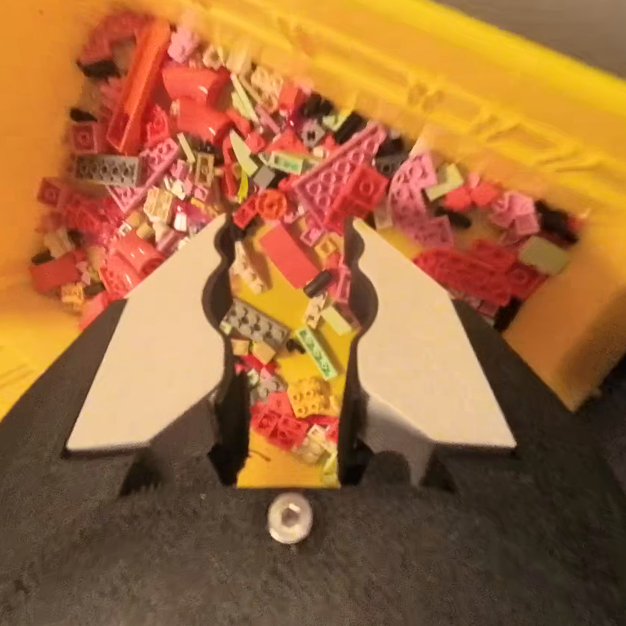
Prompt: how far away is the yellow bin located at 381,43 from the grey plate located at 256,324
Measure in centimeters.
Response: 15.2

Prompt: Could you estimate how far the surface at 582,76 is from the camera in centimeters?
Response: 7.5

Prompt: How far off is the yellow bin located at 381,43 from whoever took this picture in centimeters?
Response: 9.2

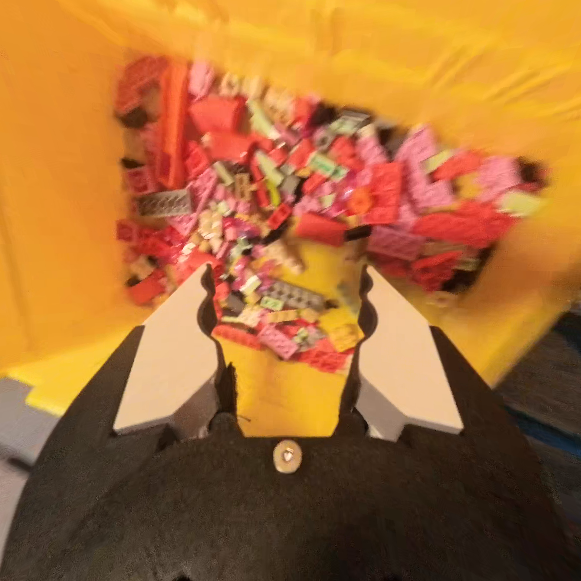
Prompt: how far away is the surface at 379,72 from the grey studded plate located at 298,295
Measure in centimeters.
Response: 13.2

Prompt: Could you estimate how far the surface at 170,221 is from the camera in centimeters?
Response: 18.1

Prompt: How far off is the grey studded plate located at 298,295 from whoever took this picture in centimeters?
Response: 18.9

